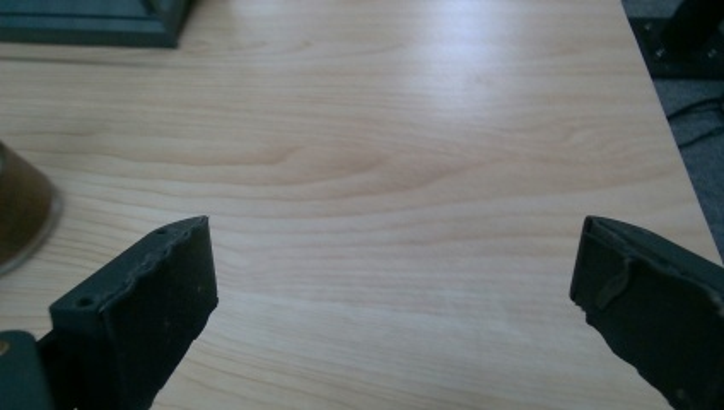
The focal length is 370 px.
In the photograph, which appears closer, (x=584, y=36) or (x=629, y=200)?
(x=629, y=200)

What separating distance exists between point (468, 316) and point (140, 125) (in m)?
0.221

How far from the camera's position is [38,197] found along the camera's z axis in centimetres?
18.8

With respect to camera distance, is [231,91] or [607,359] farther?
[231,91]

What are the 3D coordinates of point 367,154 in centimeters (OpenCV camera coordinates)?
(0.4, -2.7, 20.4)

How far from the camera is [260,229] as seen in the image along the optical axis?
0.184 m

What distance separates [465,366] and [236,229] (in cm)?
12.1

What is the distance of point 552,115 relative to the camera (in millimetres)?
208

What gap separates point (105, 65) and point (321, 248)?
227 millimetres

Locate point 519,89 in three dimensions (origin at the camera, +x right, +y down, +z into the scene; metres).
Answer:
(0.094, -0.068, 0.220)

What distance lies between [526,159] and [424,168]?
53mm

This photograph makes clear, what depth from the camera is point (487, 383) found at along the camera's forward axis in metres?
0.140

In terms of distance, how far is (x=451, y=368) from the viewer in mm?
144

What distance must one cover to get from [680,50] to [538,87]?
144.7 centimetres

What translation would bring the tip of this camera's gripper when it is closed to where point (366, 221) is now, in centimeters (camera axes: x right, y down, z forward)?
(-0.6, 0.2, 6.9)

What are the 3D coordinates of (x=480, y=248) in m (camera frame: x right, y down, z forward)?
(0.054, 0.020, 0.169)

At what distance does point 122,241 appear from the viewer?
187 millimetres

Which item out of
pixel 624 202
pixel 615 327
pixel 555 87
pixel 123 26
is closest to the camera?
pixel 615 327

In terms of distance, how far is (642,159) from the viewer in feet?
0.614

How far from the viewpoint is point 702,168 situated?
39.41 inches

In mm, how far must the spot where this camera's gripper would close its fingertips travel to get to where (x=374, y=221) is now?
69

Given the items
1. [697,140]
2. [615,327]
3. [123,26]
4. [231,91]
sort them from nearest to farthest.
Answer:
[615,327] → [231,91] → [123,26] → [697,140]

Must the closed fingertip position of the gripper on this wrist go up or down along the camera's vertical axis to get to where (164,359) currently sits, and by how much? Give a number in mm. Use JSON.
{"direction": "down", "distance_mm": 23}

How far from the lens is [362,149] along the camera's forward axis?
0.206 meters

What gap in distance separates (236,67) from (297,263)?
15.7cm

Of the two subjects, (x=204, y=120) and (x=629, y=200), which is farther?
(x=204, y=120)

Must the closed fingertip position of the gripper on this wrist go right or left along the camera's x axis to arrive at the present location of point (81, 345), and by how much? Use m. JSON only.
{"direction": "left", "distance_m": 0.051}
